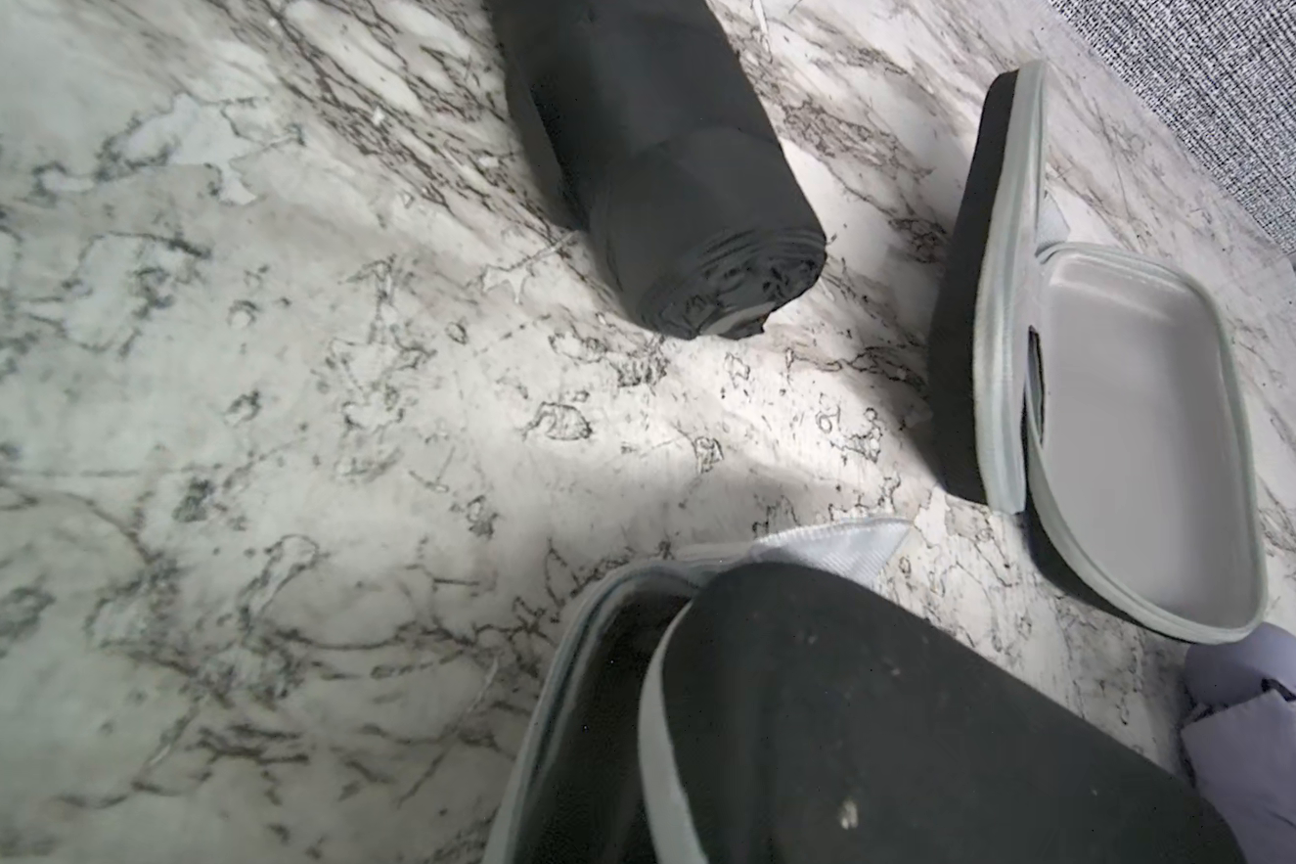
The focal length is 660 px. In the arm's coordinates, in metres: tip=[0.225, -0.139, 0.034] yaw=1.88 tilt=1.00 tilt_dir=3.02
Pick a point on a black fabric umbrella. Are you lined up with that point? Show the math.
Black fabric umbrella: pixel (653, 148)
Spot straight below the gripper: (607, 812)
Gap right in the image ≈ -0.010 m (measured in the arm's xy plane; from this camera angle, the point appears right of the landing spot)
Gap up in the image ≈ 0.120 m
Image right, in the arm's axes = (cos(yaw), sin(yaw)) = (cos(1.88), sin(1.88)) = (-0.304, 0.953)
Image up, in the arm's axes = (-sin(yaw), cos(yaw)) = (-0.953, -0.304)
Move = gap right × image right + gap up × image up = -0.010 × (-0.304, 0.953) + 0.120 × (-0.953, -0.304) = (-0.111, -0.046) m
Target = tip + move = (0.225, -0.139) + (-0.111, -0.046) = (0.114, -0.185) m
Distance to move = √((-0.111)² + (-0.046)²) = 0.120 m
Lined up (within 0.02 m)? 0.120 ≥ 0.02, so no
